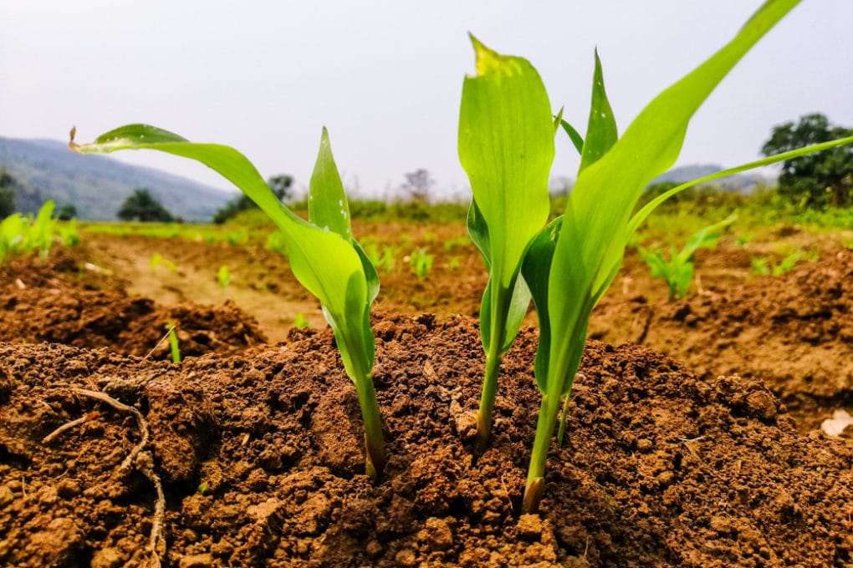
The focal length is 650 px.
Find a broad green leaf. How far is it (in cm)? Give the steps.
Position in the image: (302, 236)
Endpoints: (130, 124), (366, 293)
Size in pixels = √((366 - 130)² + (293 - 124)²) = 290 px
Physical size ≈ 11.7 cm
Distance = focal length × physical size / size in pixels = 650 × 11.7 / 290 = 26.2 cm
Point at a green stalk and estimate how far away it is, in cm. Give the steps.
Position in the image: (492, 367)
Endpoints: (480, 451), (503, 288)
Size in pixels = √((503 - 480)² + (451 - 288)²) = 165 px
Physical size ≈ 7.8 cm
Distance = focal length × physical size / size in pixels = 650 × 7.8 / 165 = 30.7 cm
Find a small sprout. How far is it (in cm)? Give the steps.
Position in the image: (682, 259)
Endpoints: (655, 277), (736, 215)
Size in pixels = √((736 - 655)² + (277 - 215)²) = 102 px
Physical size ≈ 13.5 cm
Distance = focal length × physical size / size in pixels = 650 × 13.5 / 102 = 86.0 cm
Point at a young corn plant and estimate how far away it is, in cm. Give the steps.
Position in the image: (503, 195)
Endpoints: (482, 448), (507, 56)
Size in pixels = √((507 - 482)² + (448 - 56)²) = 393 px
Physical size ≈ 15.6 cm
Distance = focal length × physical size / size in pixels = 650 × 15.6 / 393 = 25.8 cm
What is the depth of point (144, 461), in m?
0.310
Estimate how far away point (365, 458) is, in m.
0.330
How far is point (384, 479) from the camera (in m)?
0.322
